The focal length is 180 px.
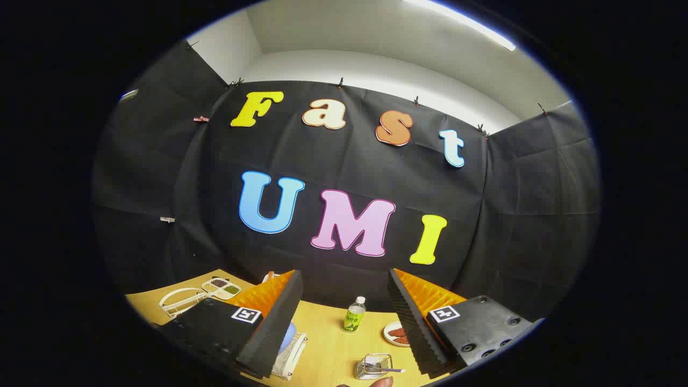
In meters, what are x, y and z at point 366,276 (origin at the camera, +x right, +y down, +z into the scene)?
(0.081, 0.412, 0.767)

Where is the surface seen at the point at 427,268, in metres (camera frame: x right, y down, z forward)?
(0.412, 0.413, 0.806)

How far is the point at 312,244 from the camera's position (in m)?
0.754

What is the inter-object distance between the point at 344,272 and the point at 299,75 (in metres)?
1.398

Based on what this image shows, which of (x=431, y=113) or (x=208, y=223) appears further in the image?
(x=431, y=113)

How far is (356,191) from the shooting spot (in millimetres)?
788

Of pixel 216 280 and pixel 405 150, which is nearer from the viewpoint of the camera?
pixel 216 280

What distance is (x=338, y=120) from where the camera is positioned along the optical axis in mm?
812

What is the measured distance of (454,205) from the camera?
0.839m

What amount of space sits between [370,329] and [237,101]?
1549 mm

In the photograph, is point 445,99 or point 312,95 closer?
point 312,95

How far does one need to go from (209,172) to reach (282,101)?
61.3 centimetres

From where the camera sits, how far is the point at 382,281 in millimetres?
774

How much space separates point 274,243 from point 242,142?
0.619 meters

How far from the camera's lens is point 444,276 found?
818mm

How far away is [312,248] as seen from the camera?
755 millimetres

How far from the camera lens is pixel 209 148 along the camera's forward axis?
73.1 centimetres
